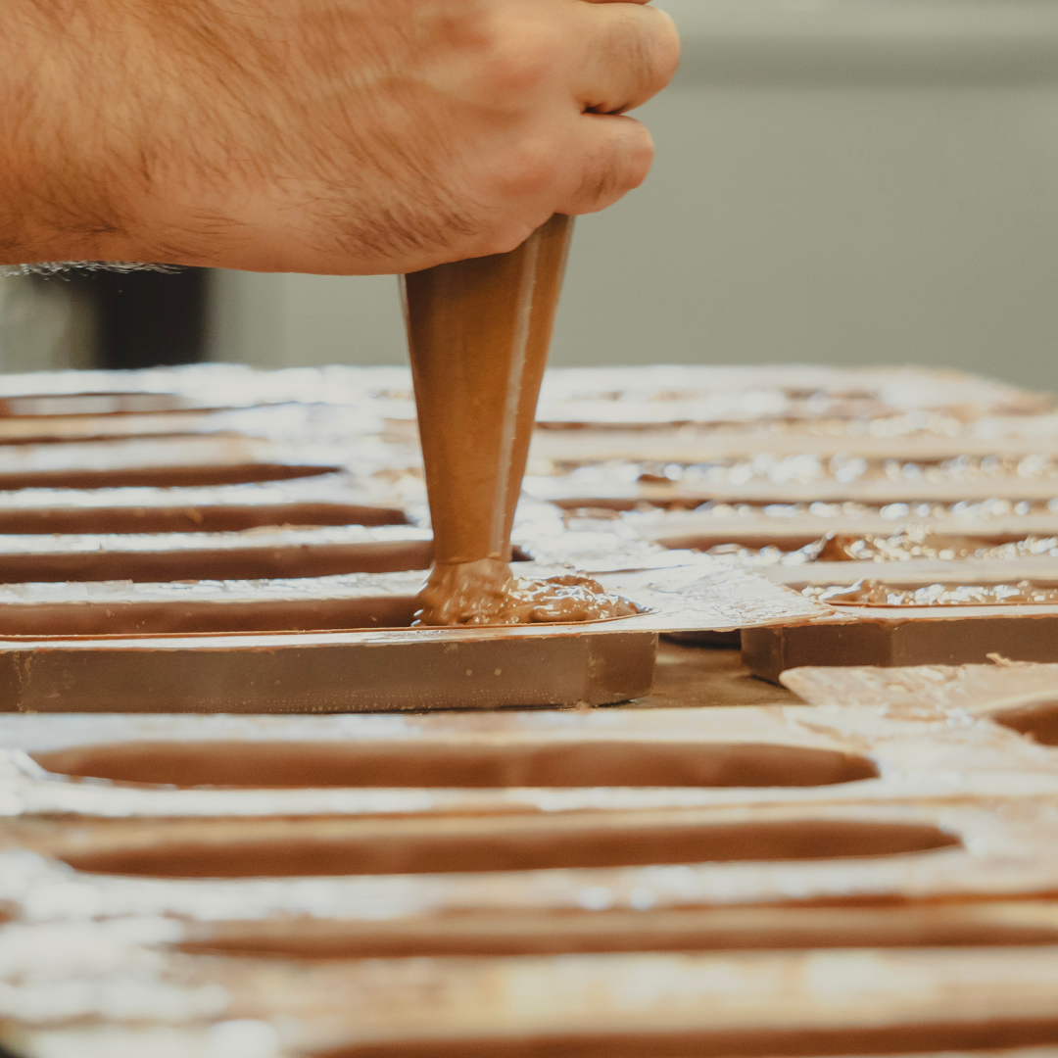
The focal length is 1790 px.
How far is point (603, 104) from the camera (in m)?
0.467
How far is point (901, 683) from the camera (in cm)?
40.9
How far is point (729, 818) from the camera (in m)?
0.339
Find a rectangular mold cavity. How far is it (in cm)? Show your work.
Location: (504, 847)
Endpoints: (53, 854), (954, 841)
Span in pixels = √((954 − 53)² + (854 − 841)²) = 901 px
Actual span ≈ 17.0 cm
Distance from the camera = focal length × actual span ÷ span in pixels = 1790 × 17.0 ÷ 901 = 33.8 cm
